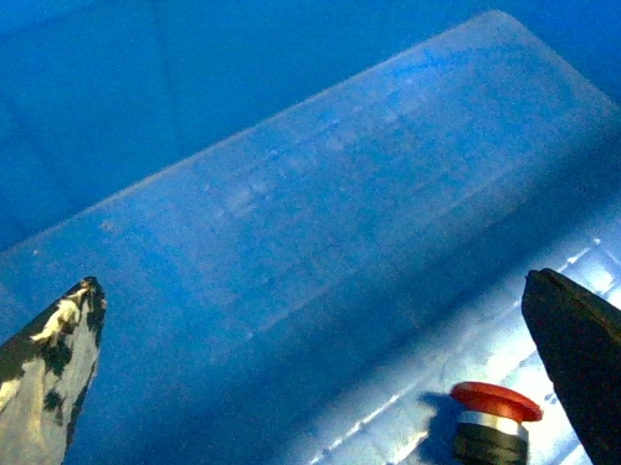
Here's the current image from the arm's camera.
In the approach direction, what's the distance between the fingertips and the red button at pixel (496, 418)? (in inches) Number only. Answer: 2.6
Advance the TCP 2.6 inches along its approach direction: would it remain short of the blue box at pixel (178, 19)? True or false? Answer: true
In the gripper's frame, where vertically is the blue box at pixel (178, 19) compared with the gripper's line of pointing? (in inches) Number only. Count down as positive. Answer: -0.9
